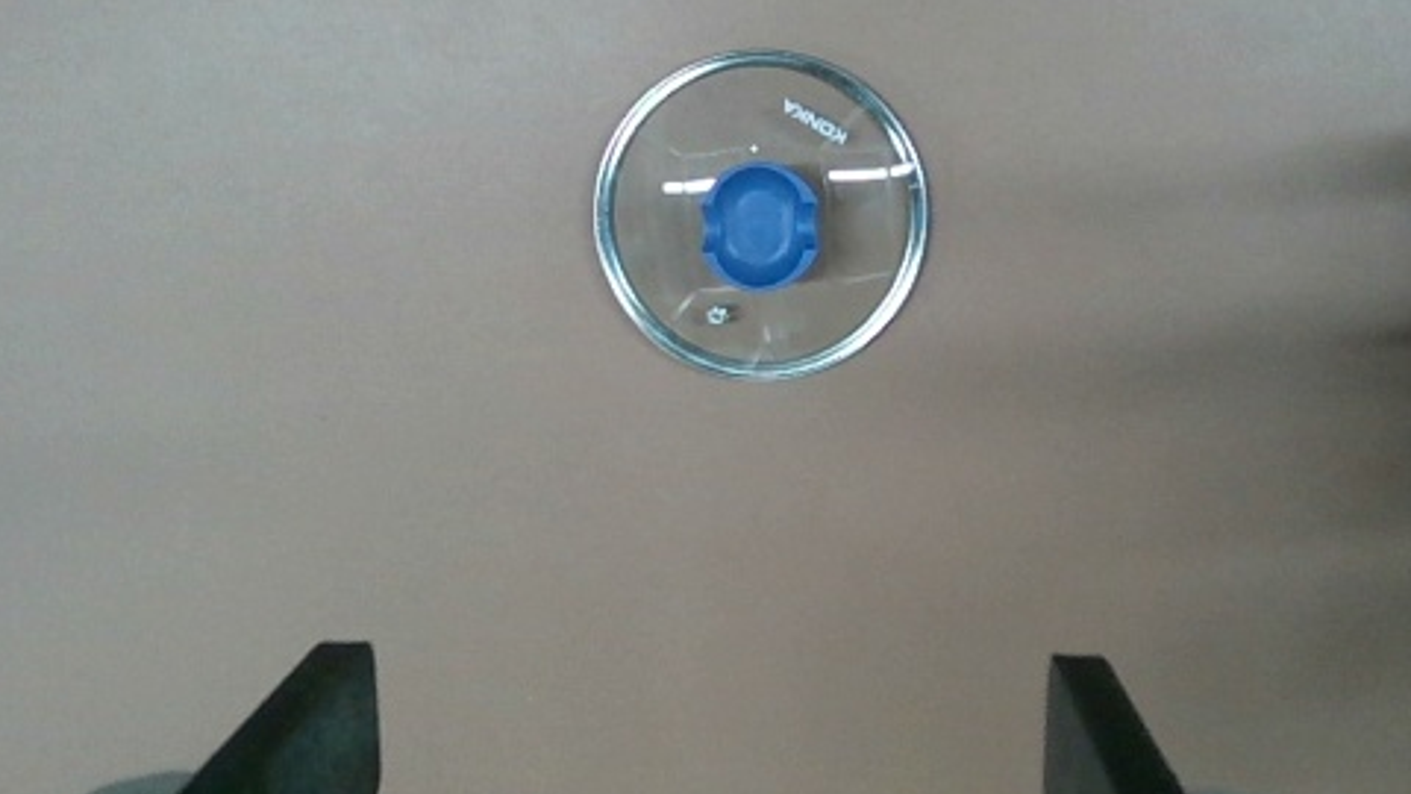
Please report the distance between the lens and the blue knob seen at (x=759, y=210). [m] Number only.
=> 0.541
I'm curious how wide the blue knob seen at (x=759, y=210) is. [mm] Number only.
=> 53
